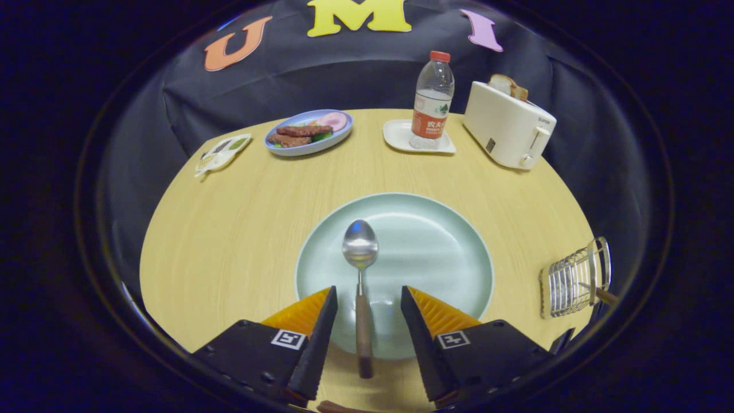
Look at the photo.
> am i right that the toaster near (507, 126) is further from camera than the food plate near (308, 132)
no
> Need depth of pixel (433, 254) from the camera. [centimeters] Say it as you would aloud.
twenty centimetres
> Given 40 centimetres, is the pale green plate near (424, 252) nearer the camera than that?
yes
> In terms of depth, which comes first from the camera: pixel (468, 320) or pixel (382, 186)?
pixel (468, 320)
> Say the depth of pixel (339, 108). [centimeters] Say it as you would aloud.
fifty-six centimetres
